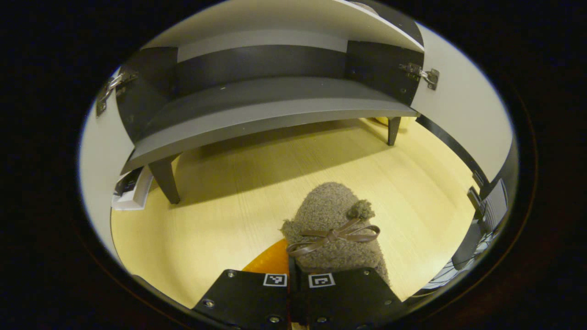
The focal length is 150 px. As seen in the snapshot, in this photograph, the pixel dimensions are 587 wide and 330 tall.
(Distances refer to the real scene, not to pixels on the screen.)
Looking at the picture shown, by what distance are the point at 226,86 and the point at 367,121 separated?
378mm

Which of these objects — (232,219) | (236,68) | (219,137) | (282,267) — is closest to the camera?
(282,267)

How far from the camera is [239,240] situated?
15.2 cm

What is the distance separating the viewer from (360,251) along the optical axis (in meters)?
0.08

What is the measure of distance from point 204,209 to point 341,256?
7.48 inches

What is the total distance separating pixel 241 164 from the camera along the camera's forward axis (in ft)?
0.79

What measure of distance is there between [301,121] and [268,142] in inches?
6.56

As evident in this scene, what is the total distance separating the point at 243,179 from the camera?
0.720 feet

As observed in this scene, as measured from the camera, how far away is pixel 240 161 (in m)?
0.25

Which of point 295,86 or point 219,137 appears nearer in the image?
point 219,137

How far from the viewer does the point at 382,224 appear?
16.3cm

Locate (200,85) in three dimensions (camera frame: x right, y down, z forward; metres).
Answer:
(-0.213, -0.213, 0.232)

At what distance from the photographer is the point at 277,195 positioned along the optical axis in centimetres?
20.3

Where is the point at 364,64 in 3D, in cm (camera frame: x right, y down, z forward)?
(18.7, -31.1, 26.1)

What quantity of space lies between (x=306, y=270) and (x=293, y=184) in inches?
5.84

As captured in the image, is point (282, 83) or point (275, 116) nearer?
point (275, 116)

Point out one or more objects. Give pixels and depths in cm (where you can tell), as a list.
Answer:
- fuzzy brown shoe [332, 229]
- table [220, 192]: 20.1 cm

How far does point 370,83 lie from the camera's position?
0.907 ft
